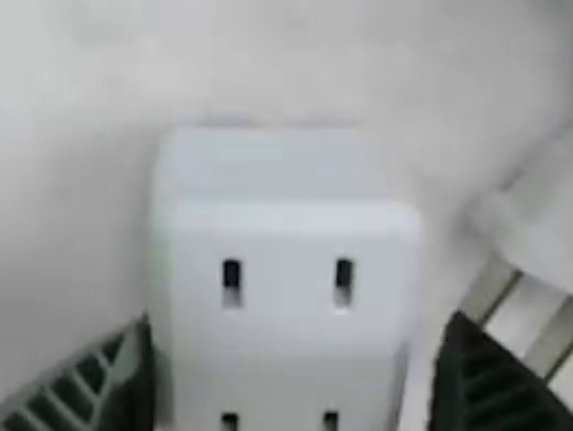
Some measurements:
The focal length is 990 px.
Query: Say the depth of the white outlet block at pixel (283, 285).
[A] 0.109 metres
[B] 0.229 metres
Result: A
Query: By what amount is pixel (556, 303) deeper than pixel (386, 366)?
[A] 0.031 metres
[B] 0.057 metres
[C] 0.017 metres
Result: A
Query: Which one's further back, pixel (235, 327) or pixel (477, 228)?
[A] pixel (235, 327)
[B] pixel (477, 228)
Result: B
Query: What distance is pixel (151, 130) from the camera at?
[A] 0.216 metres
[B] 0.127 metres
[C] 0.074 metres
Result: B
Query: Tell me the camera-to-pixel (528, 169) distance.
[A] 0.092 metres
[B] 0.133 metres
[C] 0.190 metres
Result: B
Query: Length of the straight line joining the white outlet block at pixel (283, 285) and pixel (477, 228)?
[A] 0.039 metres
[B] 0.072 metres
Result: A
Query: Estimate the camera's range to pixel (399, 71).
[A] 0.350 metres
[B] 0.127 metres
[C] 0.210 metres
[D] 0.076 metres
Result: B
